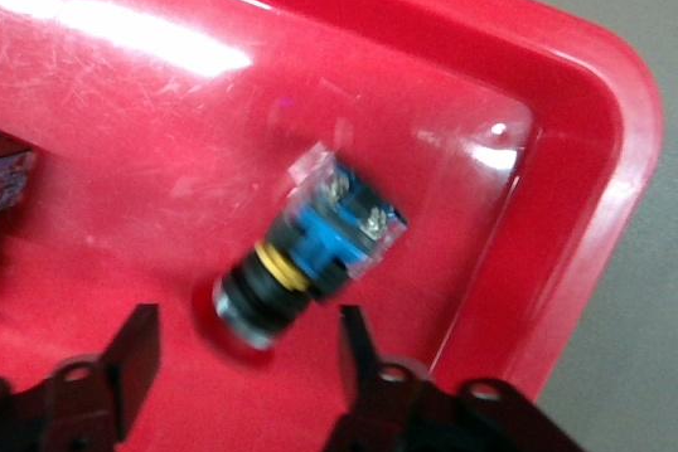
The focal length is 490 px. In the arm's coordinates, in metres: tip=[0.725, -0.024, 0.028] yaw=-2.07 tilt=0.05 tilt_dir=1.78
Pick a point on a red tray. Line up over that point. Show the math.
Red tray: pixel (400, 43)
Going straight down, the gripper lands at: (249, 340)
Error right in the image ~ 0.054 m
Error up in the image ~ 0.101 m
Image right, in the arm's axes = (cos(yaw), sin(yaw)) = (cos(-2.07), sin(-2.07)) = (-0.479, -0.878)
Image up, in the arm's axes = (-sin(yaw), cos(yaw)) = (0.878, -0.479)
Move = error right * image right + error up * image up = 0.054 * (-0.479, -0.878) + 0.101 * (0.878, -0.479) = (0.063, -0.096) m
Target = tip + move = (0.725, -0.024) + (0.063, -0.096) = (0.788, -0.120) m
Distance to move = sqrt(0.063**2 + (-0.096)**2) = 0.115 m
Lined up to begin with (within 0.02 m)? 0.115 >= 0.02, so no
